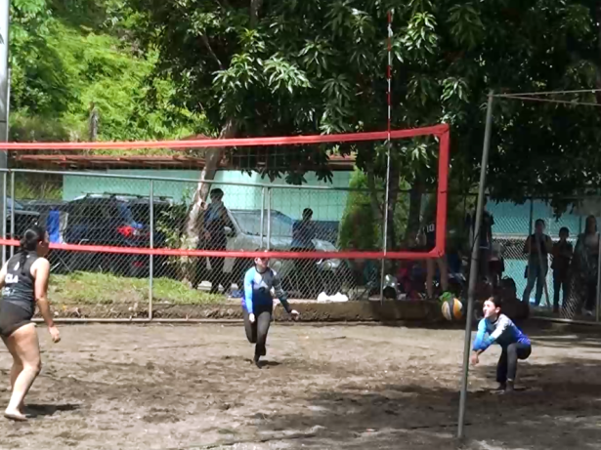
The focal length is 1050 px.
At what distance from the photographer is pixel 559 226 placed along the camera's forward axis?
66.0 feet

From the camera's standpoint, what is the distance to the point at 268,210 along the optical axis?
16.7 metres

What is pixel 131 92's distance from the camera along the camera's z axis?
37.5 m

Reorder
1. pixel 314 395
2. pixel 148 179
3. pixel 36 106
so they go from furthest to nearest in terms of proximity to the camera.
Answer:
pixel 36 106
pixel 148 179
pixel 314 395

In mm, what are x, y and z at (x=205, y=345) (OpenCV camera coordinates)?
(-1240, 1572, 13760)

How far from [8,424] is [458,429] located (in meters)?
3.53

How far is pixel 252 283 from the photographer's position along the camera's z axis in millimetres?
12249

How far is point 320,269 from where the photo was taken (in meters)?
17.4

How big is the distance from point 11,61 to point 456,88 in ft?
35.7

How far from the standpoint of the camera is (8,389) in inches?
387

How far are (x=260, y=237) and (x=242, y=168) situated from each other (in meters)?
2.09

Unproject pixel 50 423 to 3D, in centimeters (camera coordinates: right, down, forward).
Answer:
(-200, 159, 840)

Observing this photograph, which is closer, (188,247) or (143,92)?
(188,247)

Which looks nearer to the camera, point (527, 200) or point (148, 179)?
point (148, 179)

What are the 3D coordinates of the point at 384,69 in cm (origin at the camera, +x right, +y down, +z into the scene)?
(131, -242, 1642)

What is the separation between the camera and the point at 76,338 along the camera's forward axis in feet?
45.6

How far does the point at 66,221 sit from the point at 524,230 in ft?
28.9

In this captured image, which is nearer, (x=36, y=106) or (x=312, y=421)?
(x=312, y=421)

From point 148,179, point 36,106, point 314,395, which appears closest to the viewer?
point 314,395

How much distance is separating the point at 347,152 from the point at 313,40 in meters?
2.23

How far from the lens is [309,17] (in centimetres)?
1662

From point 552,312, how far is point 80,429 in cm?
1203

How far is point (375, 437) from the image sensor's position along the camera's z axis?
27.1ft
